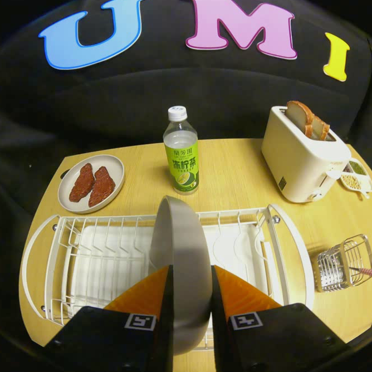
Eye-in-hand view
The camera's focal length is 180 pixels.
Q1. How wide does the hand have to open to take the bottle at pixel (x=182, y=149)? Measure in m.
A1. ~0.056 metres

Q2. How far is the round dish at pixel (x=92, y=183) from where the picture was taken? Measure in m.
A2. ~0.410 metres

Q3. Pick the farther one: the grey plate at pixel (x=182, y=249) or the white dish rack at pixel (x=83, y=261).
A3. the white dish rack

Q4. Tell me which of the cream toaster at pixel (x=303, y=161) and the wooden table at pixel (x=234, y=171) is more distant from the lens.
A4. the wooden table

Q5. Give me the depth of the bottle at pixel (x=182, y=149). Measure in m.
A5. ~0.293 metres

